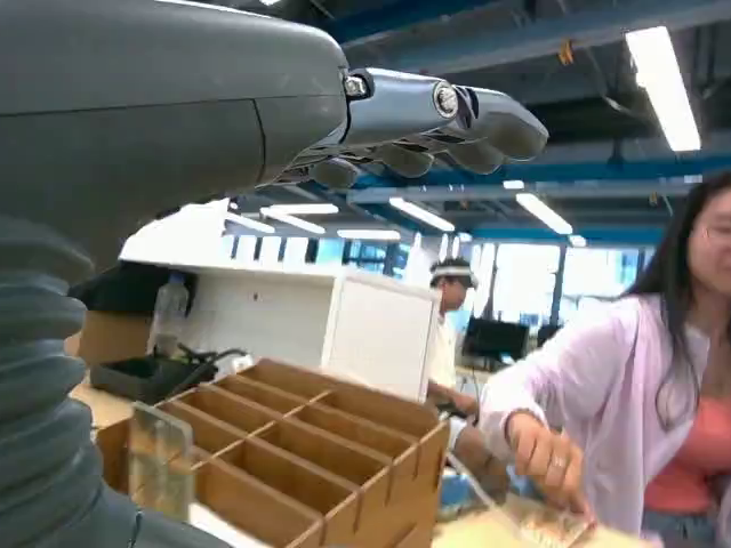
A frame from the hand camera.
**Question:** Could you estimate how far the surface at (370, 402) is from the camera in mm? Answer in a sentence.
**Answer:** The image puts the surface at (370, 402) at a depth of 317 mm.

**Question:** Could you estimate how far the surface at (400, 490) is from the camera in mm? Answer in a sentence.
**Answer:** The image puts the surface at (400, 490) at a depth of 259 mm.

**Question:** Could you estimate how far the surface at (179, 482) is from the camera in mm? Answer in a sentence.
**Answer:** The image puts the surface at (179, 482) at a depth of 213 mm.

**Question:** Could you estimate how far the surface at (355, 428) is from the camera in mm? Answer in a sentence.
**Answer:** The image puts the surface at (355, 428) at a depth of 296 mm.

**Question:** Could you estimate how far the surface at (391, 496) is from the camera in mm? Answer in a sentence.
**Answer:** The image puts the surface at (391, 496) at a depth of 254 mm.

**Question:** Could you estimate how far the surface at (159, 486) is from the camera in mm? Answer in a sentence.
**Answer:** The image puts the surface at (159, 486) at a depth of 225 mm.

